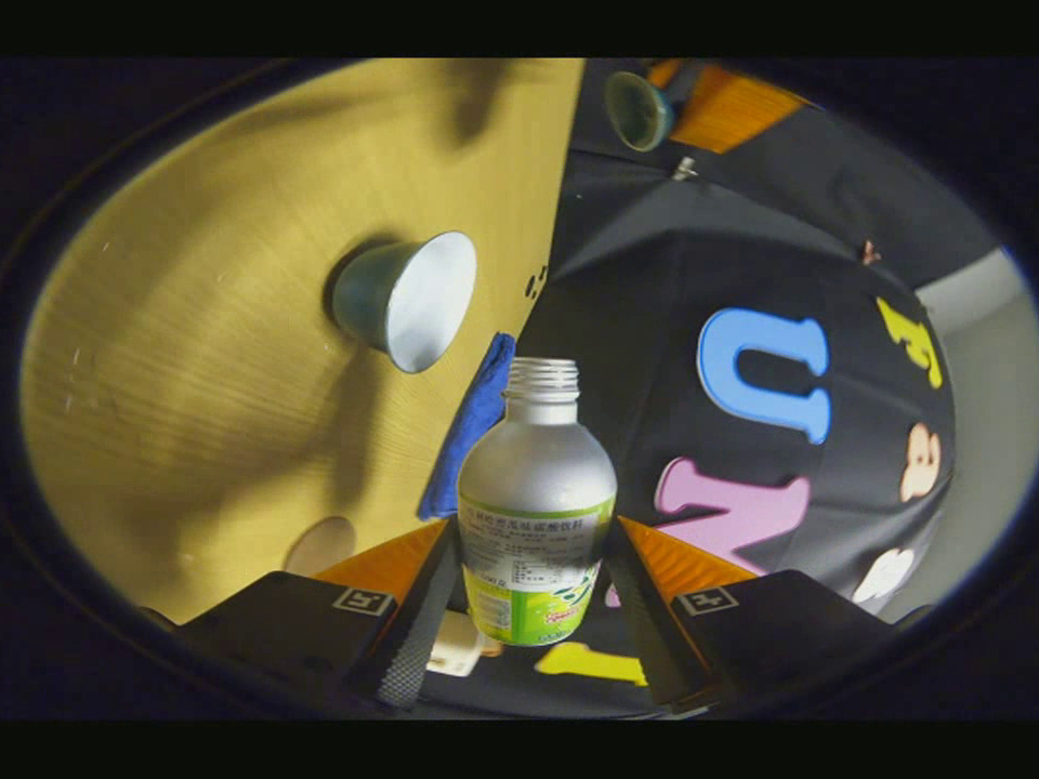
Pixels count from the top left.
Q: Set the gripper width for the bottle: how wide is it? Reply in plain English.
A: It measures about 0.058 metres.
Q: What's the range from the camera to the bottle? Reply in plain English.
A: Approximately 0.109 metres.
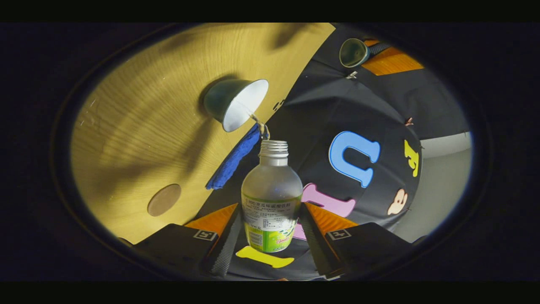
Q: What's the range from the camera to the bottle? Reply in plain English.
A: Approximately 0.110 metres.
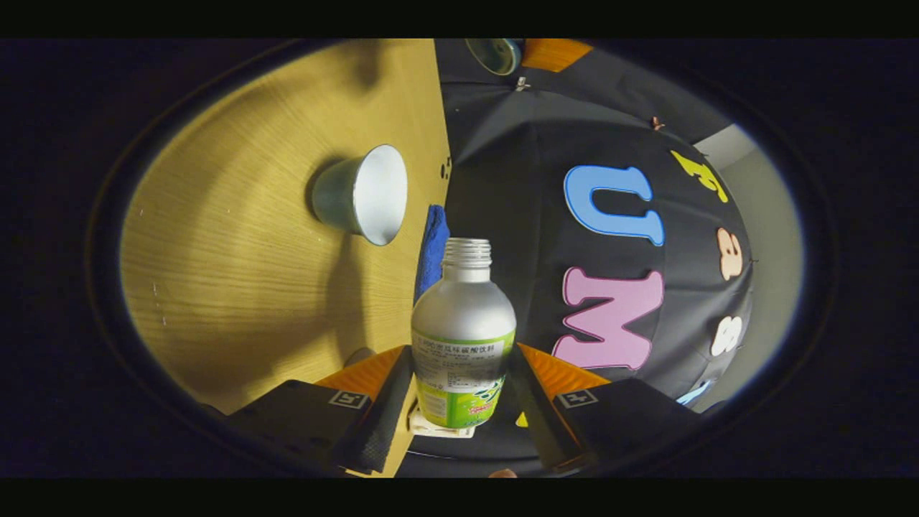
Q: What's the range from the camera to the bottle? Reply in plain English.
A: Approximately 0.109 metres.
